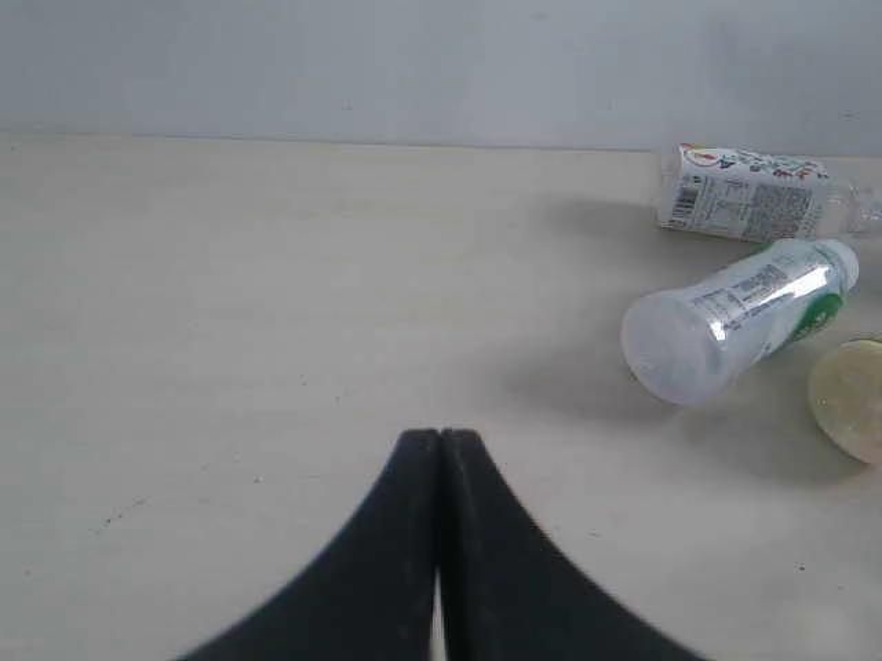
1. If I'm looking through this camera, how far away is the white-green bottle at (731,314)?
36.3 cm
2. With respect to the gripper, is the white-green bottle at (731,314) located on the left or on the right?
right
